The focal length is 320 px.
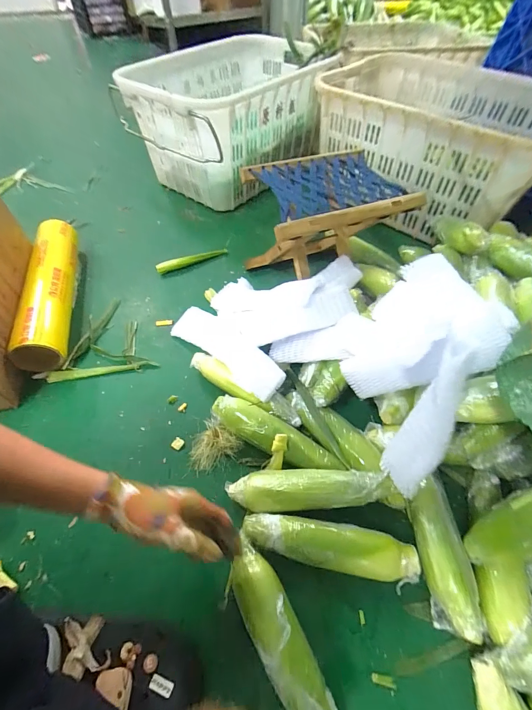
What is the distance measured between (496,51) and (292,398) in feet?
4.345

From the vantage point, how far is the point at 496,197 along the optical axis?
73.5 centimetres

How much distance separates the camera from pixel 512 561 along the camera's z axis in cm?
39.0

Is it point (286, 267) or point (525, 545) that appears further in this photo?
point (286, 267)

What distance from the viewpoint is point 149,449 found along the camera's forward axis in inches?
21.53

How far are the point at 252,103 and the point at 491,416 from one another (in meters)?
0.852

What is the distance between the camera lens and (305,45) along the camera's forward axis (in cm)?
103.3

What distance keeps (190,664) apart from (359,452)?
338 mm

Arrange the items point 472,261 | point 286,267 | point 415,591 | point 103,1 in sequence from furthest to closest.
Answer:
point 103,1, point 286,267, point 472,261, point 415,591

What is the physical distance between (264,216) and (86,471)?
0.837 m

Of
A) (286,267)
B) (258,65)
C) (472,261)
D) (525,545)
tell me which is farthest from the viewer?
(258,65)

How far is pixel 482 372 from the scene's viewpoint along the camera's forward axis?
0.395 metres

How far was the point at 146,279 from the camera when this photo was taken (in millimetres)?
999

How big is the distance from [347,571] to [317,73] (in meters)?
1.169

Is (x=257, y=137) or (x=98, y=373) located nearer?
(x=98, y=373)

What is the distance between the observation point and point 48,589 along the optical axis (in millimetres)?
433

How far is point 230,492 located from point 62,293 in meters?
0.595

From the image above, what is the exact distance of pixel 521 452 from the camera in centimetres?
39.3

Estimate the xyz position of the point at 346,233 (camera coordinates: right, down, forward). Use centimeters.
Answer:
(17.5, -26.5, 70.2)

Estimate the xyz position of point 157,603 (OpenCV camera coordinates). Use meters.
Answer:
(-0.145, 0.329, 0.428)

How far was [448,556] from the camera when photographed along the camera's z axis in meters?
0.418

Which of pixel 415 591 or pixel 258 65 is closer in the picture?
pixel 415 591

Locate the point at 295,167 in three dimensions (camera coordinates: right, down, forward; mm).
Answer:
(58, -371, 638)
